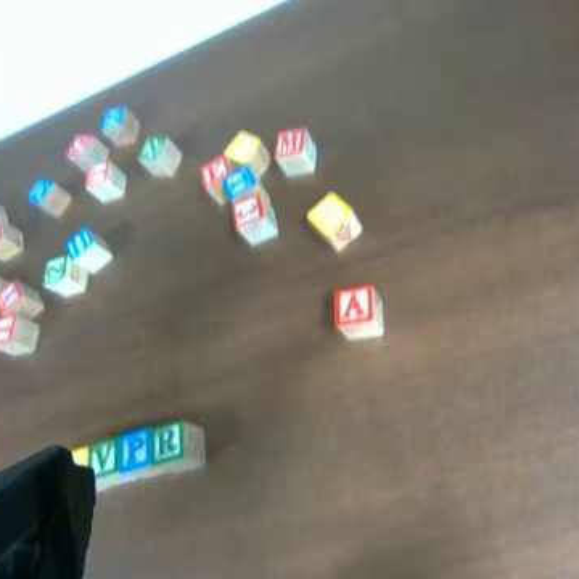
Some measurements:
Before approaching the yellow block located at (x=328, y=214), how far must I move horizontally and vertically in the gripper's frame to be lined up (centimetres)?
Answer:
The in-plane displacement from the gripper axis to the yellow block located at (x=328, y=214) amounts to 0.6 cm to the left and 5.7 cm down.
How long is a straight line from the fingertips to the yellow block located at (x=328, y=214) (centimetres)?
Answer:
From the fingertips, the distance to the yellow block located at (x=328, y=214) comes to 36.4 cm.
